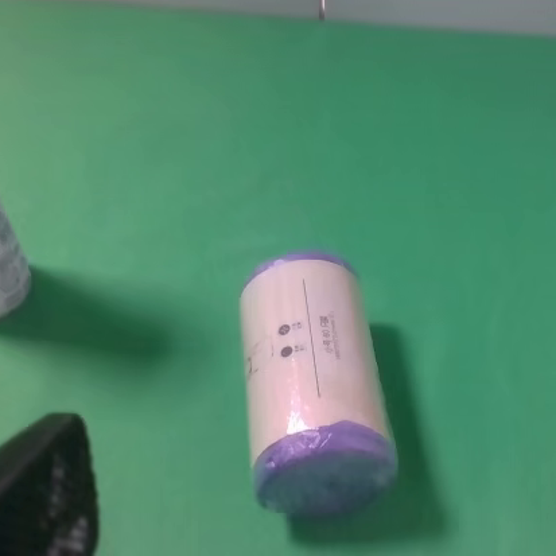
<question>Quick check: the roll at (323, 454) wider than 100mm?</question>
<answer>no</answer>
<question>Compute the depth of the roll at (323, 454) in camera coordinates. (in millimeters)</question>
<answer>Estimated at 334mm.</answer>
